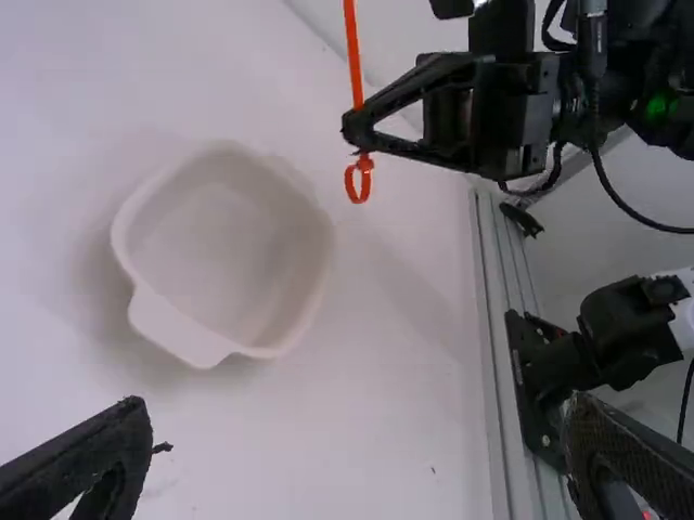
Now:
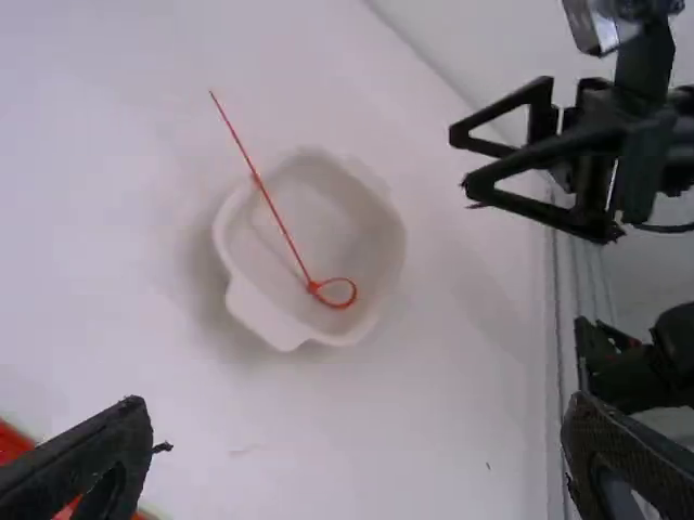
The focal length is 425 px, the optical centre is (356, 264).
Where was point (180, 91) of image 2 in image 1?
[64, 78]
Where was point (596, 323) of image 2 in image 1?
[524, 315]
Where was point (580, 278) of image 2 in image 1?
[503, 273]
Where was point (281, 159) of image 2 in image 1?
[191, 155]
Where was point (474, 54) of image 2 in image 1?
[390, 57]
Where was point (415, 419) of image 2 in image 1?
[355, 429]
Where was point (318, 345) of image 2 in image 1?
[243, 359]
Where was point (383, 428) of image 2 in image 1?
[321, 443]
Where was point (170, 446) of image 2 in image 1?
hidden
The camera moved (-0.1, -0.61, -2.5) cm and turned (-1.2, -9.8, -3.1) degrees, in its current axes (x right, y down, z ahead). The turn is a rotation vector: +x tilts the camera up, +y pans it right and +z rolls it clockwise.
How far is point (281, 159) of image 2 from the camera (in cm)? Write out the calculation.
Match in image 1: (191, 155)
Lens distortion: small
With the camera's turn undone = (191, 155) rotated by (1.2, 9.8, 3.1) degrees = (275, 144)
Parallax in y = 144 − 159 = -15 px
Pixels from centre = 144 − 264 = -120 px
Depth = (focal length × move down − pixels from centre × move ahead) / parallax = (425 × (-0.61) − (-120) × (-2.5)) / (-15) = (-259.25 − 300) / (-15) = -559.25 / (-15) = 37.3 cm
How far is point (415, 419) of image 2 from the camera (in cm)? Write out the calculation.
Match in image 1: (355, 429)
Lens distortion: small
With the camera's turn undone = (355, 429) rotated by (1.2, 9.8, 3.1) degrees = (419, 422)
Parallax in x = 419 − 415 = 4 px, too small to triangulate
Depth by eye ≈ 35.6 cm
